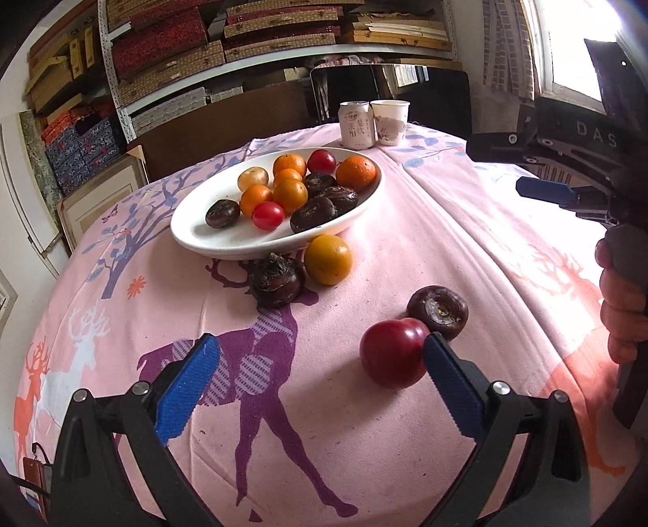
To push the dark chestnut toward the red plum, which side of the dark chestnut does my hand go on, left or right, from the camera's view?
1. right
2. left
2

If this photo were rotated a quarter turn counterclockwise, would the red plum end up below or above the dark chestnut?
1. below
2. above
2

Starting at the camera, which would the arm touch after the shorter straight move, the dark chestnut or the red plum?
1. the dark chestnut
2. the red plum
2

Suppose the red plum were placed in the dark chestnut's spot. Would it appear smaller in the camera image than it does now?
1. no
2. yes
2

